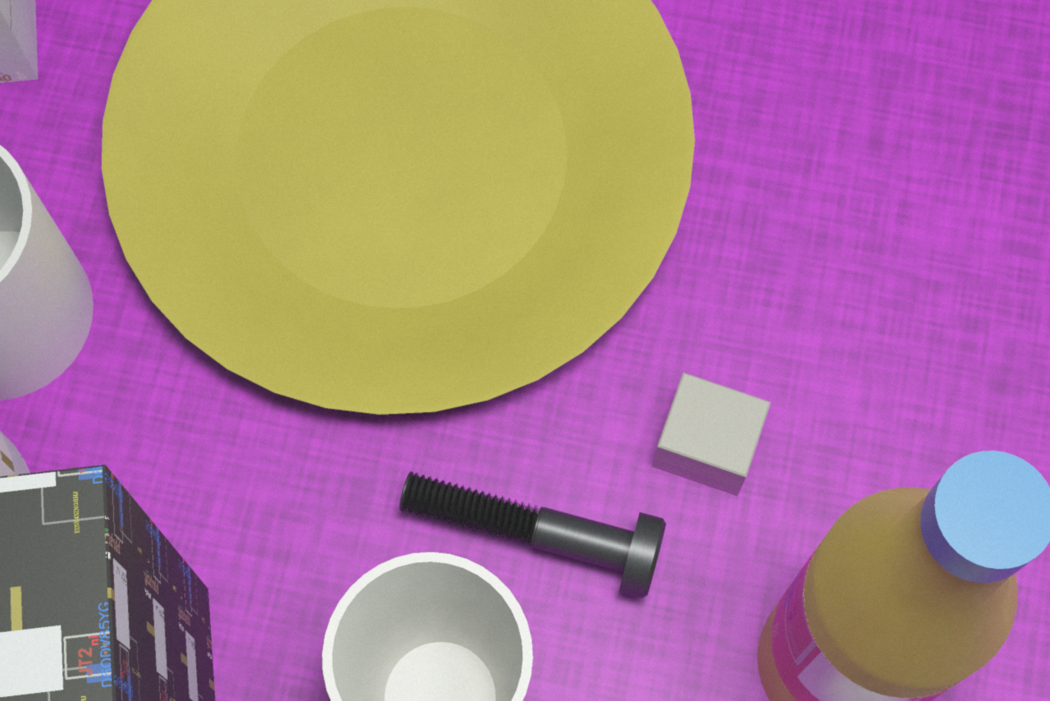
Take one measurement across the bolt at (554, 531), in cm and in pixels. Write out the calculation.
Physical size ≈ 9.7 cm
Edge pixels: (403, 490), (657, 559)
Size in pixels = √((657 - 403)² + (559 - 490)²) = 263 px
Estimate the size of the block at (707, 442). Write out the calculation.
Physical size ≈ 3.8 cm
Edge pixels: (695, 481), (726, 387)
Size in pixels = √((726 - 695)² + (481 - 387)²) = 99 px
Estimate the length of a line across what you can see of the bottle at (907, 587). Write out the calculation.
Physical size ≈ 5.9 cm
Edge pixels: (828, 531), (997, 651)
Size in pixels = √((997 - 828)² + (651 - 531)²) = 207 px
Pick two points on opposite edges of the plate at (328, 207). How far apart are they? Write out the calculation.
Physical size ≈ 22.3 cm
Edge pixels: (108, 207), (683, 207)
Size in pixels = 683 - 108 = 575 px
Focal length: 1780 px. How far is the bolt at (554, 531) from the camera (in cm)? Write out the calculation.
Distance from the camera = focal length · physical size / size in pixels = 1780 · 9.7 / 263 = 65.7 cm
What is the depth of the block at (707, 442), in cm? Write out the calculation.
Distance from the camera = focal length · physical size / size in pixels = 1780 · 3.8 / 99 = 68.3 cm
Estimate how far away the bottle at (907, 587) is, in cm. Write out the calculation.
Distance from the camera = focal length · physical size / size in pixels = 1780 · 5.9 / 207 = 50.7 cm
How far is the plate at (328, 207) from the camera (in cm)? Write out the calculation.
Distance from the camera = focal length · physical size / size in pixels = 1780 · 22.3 / 575 = 69.0 cm
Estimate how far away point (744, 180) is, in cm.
72.3
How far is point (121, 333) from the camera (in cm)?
70.1
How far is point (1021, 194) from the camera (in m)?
0.721
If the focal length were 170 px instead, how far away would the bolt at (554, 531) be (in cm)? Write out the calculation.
Distance from the camera = focal length · physical size / size in pixels = 170 · 9.7 / 263 = 6.3 cm
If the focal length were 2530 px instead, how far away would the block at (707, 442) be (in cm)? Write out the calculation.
Distance from the camera = focal length · physical size / size in pixels = 2530 · 3.8 / 99 = 97.1 cm
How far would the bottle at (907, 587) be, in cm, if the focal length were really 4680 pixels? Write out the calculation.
Distance from the camera = focal length · physical size / size in pixels = 4680 · 5.9 / 207 = 133.4 cm
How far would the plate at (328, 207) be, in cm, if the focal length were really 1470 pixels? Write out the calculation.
Distance from the camera = focal length · physical size / size in pixels = 1470 · 22.3 / 575 = 57.0 cm
